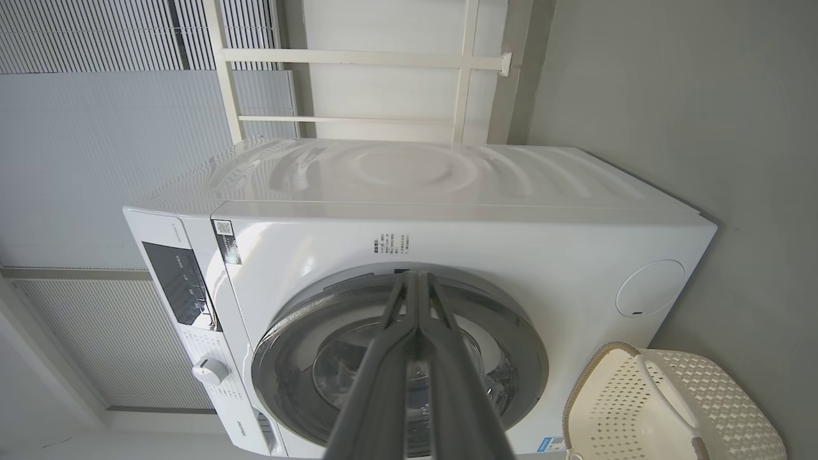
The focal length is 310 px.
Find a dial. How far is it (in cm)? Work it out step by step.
Location: (210, 370)
Opposite edges: (199, 360), (221, 382)
Size in pixels = sqrt((221 - 199)^2 + (382 - 360)^2) = 31 px
Physical size ≈ 5.0 cm
Depth = focal length * physical size / size in pixels = 310 * 5.0 / 31 = 50.0 cm
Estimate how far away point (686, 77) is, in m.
0.443
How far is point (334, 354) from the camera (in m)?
0.464
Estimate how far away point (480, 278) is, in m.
0.393
